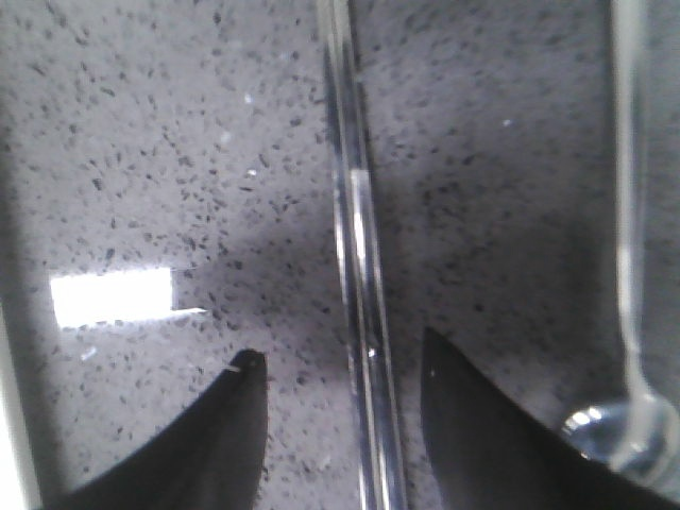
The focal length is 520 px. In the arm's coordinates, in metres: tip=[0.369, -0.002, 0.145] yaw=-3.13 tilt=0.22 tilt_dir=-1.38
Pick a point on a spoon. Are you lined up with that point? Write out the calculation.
Spoon: at (631, 435)
Going straight down, the gripper lands at: (353, 336)
Error right in the picture ≈ 0.083 m
Error up in the picture ≈ -0.033 m
Picture right, in the arm's axes = (cos(yaw), sin(yaw)) = (cos(-3.13), sin(-3.13)) = (-1.000, -0.012)
Picture up, in the arm's axes = (-sin(yaw), cos(yaw)) = (0.012, -1.000)
Move = error right × picture right + error up × picture up = 0.083 × (-1.000, -0.012) + (-0.033) × (0.012, -1.000) = (-0.083, 0.032) m
New position = tip + move = (0.369, -0.002) + (-0.083, 0.032) = (0.286, 0.030) m
Distance to move = √((-0.083)² + 0.032²) = 0.089 m
Lined up (within 0.02 m)? 0.089 ≥ 0.02, so no
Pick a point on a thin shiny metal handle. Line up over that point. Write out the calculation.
Thin shiny metal handle: at (380, 472)
Going straight down, the gripper lands at: (353, 336)
Error right in the picture ≈ 0.008 m
Error up in the picture ≈ -0.042 m
Picture right, in the arm's axes = (cos(yaw), sin(yaw)) = (cos(-3.13), sin(-3.13)) = (-1.000, -0.012)
Picture up, in the arm's axes = (-sin(yaw), cos(yaw)) = (0.012, -1.000)
Move = error right × picture right + error up × picture up = 0.008 × (-1.000, -0.012) + (-0.042) × (0.012, -1.000) = (-0.009, 0.042) m
New position = tip + move = (0.369, -0.002) + (-0.009, 0.042) = (0.360, 0.040) m
Distance to move = √((-0.009)² + 0.042²) = 0.043 m
Already lined up (within 0.02 m)? 0.043 ≥ 0.02, so no
